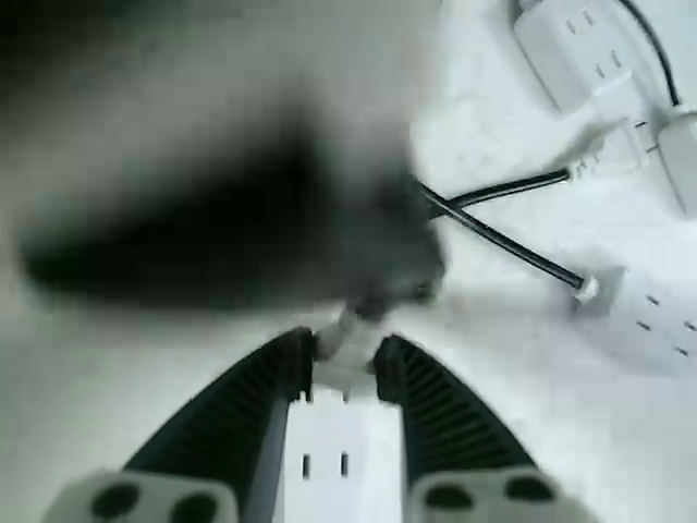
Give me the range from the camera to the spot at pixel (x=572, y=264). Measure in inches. 8.5 inches.
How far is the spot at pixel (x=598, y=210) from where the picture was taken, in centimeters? That's 22.4 centimeters.
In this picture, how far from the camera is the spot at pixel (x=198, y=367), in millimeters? Around 161 millimeters.
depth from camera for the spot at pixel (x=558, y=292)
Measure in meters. Roughly 0.212 meters from the viewpoint.
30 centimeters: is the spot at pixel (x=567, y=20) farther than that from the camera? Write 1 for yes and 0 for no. 0
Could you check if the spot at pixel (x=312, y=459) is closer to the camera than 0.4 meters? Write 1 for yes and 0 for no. 1
